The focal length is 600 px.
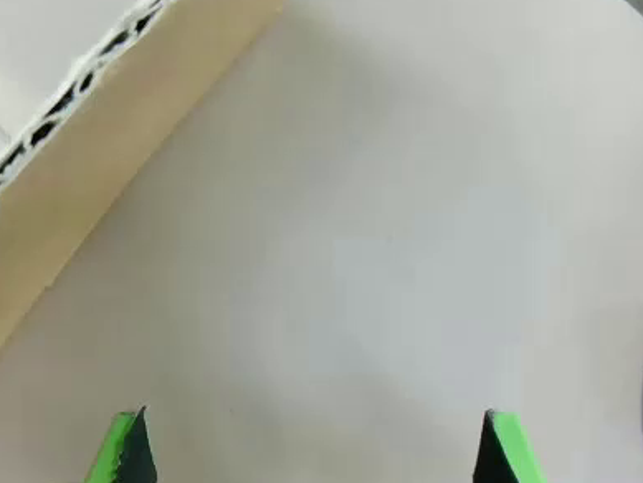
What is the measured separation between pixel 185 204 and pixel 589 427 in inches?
8.69

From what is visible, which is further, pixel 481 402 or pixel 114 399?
pixel 481 402

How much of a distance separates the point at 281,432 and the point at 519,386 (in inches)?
4.44

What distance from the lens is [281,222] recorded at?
10.28 inches

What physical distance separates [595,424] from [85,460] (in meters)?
0.241

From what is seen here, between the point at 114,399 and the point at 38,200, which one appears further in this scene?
the point at 114,399

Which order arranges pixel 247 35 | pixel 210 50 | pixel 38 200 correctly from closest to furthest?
pixel 38 200
pixel 210 50
pixel 247 35

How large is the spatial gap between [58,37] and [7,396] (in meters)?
0.169

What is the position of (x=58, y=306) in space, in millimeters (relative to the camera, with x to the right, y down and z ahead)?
(-112, 28, 238)

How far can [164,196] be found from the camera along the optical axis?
0.255 meters

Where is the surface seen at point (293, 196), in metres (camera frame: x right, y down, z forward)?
(-0.012, -0.020, 0.264)

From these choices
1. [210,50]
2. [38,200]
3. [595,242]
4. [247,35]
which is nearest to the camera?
[38,200]

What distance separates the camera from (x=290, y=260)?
0.849ft

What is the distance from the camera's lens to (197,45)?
0.677 feet

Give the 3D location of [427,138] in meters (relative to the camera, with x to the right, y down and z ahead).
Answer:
(0.050, -0.049, 0.280)

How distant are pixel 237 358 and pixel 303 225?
0.210 feet

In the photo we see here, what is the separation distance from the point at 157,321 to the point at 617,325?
22.4 cm

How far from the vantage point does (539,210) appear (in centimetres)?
28.4

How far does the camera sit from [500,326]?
0.270 meters

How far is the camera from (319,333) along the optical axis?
255 mm

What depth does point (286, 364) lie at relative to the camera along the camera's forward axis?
25.1cm

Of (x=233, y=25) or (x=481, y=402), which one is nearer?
(x=233, y=25)

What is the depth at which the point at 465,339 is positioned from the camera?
26.6 cm
